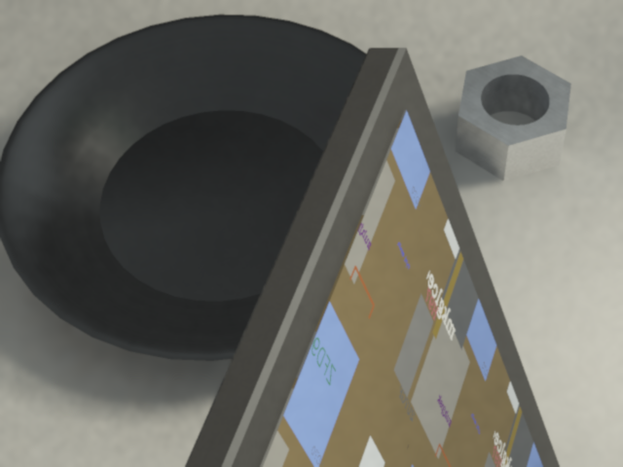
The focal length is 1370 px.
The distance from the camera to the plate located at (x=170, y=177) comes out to 501 millimeters.
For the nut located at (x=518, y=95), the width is 38 millimeters.
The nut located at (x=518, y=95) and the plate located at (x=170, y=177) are 133 millimeters apart.
